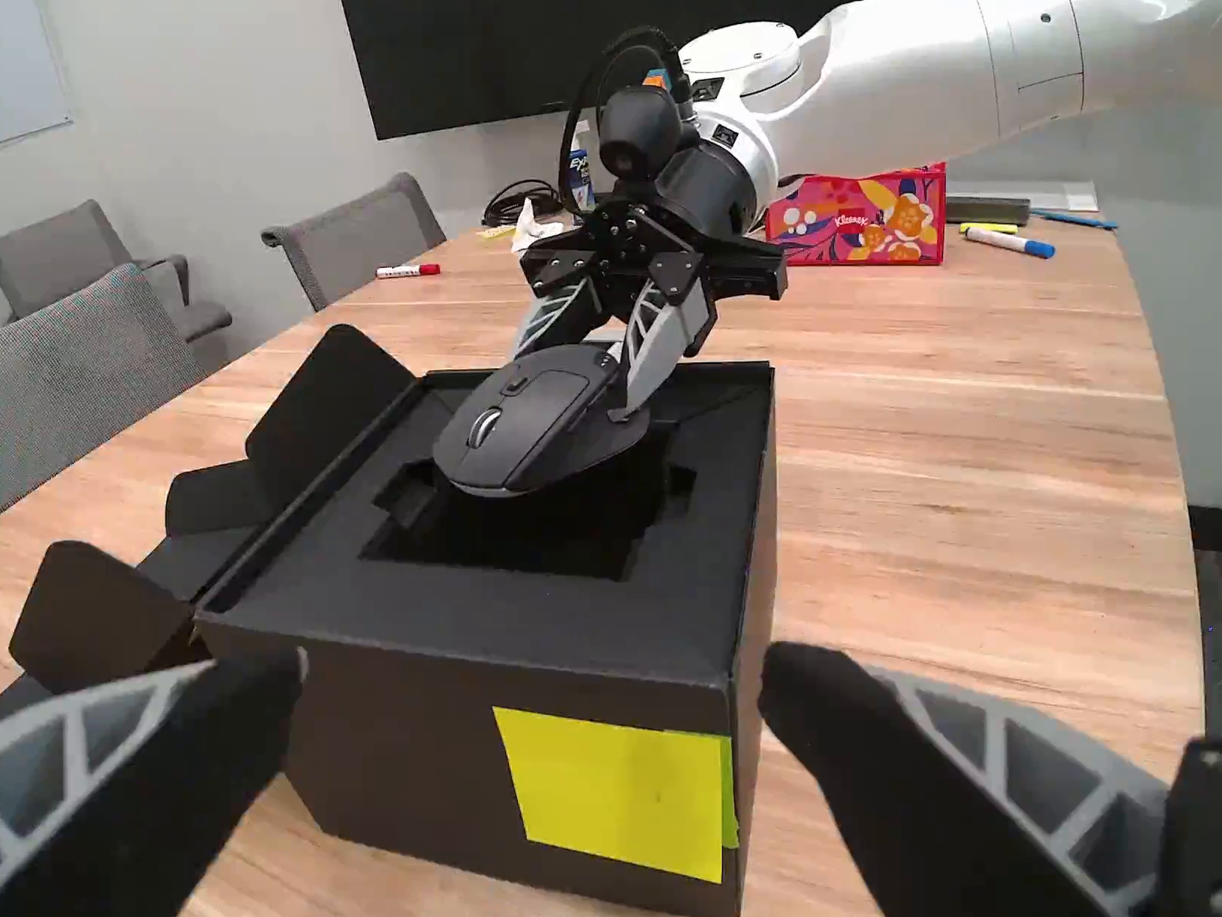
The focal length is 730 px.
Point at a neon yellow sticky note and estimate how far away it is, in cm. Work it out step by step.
Position in the image: (616, 793)
Endpoints: (513, 784), (732, 811)
Size in the image = sqrt((732 - 513)^2 + (811 - 784)^2) = 221 px
Physical size: about 8.0 cm
Distance = focal length * physical size / size in the image = 730 * 8.0 / 221 = 26.4 cm
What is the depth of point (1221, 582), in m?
1.230
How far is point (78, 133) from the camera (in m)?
2.308
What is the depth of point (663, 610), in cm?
25.0
